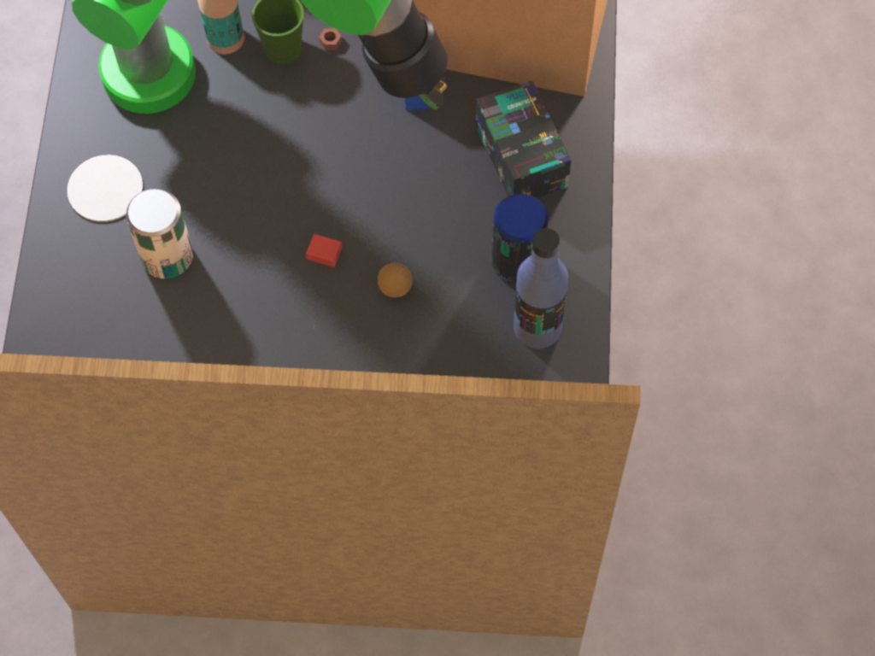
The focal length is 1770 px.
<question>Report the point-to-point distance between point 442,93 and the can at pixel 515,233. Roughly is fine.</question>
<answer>It comes to 0.2 m.</answer>
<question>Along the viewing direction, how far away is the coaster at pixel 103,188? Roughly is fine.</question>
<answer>2.3 m or so.</answer>
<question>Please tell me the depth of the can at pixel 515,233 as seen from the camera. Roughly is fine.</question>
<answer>It's 2.1 m away.</answer>
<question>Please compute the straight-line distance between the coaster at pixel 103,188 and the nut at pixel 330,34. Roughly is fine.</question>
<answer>I get 0.4 m.</answer>
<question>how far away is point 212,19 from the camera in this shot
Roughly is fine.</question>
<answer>I'd estimate 2.3 m.</answer>
